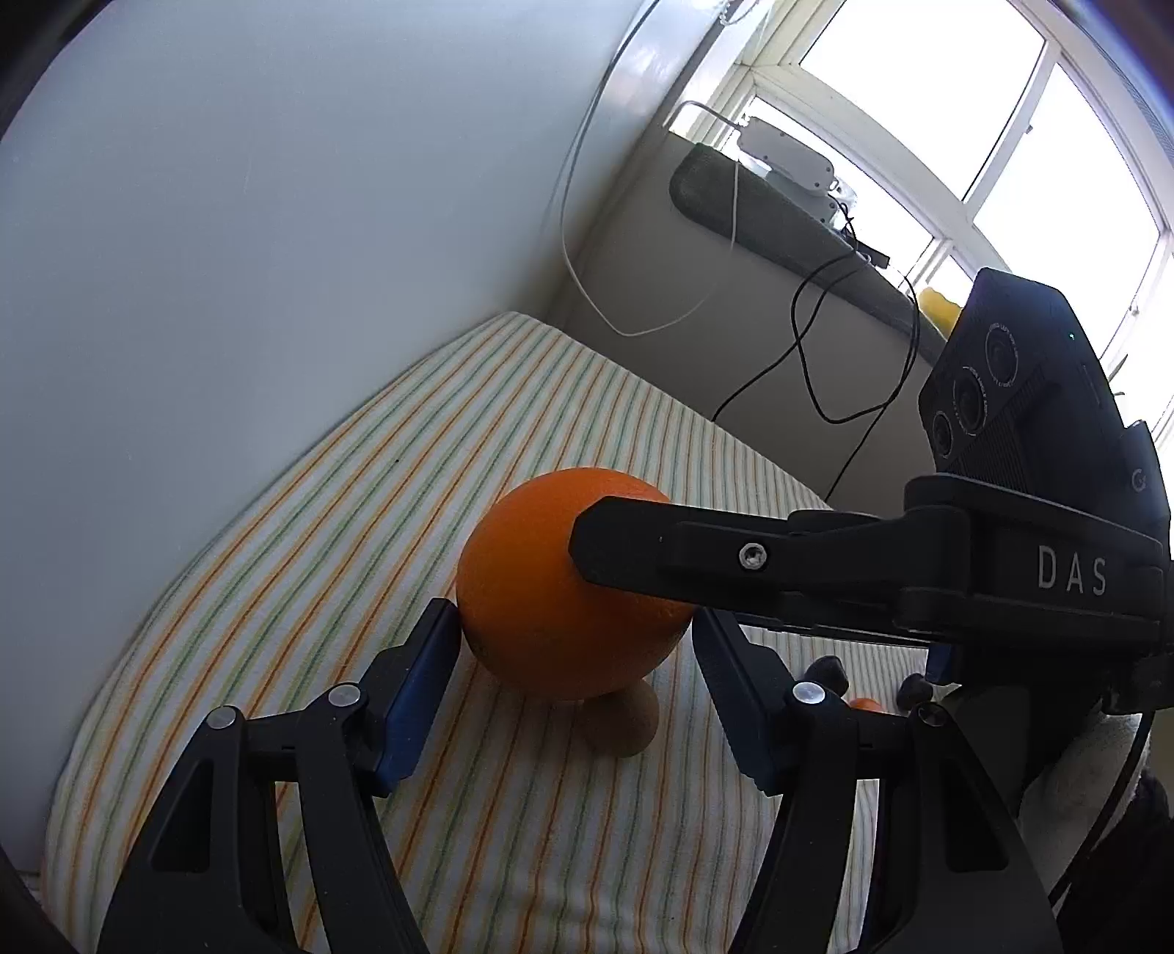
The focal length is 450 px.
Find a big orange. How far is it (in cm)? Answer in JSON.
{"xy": [544, 588], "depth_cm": 9.7}
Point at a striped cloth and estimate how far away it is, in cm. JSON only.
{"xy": [412, 456], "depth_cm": 18.1}
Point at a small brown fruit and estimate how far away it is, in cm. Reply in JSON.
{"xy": [621, 723], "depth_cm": 12.5}
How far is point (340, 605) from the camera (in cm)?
12.6
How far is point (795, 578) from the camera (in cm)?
6.3
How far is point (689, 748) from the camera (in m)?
0.144
